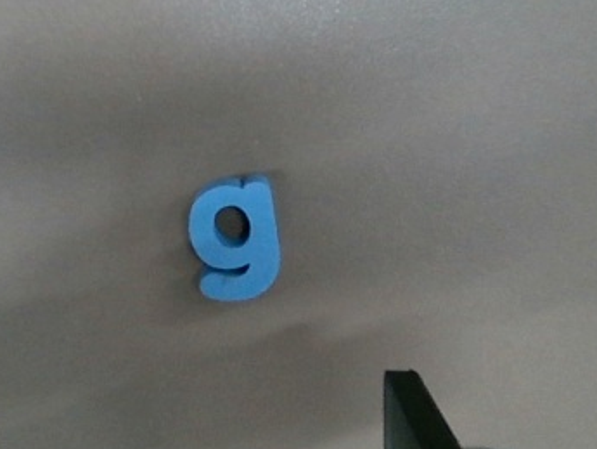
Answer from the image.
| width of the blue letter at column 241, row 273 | 2 cm. |
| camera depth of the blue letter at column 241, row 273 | 18 cm. |
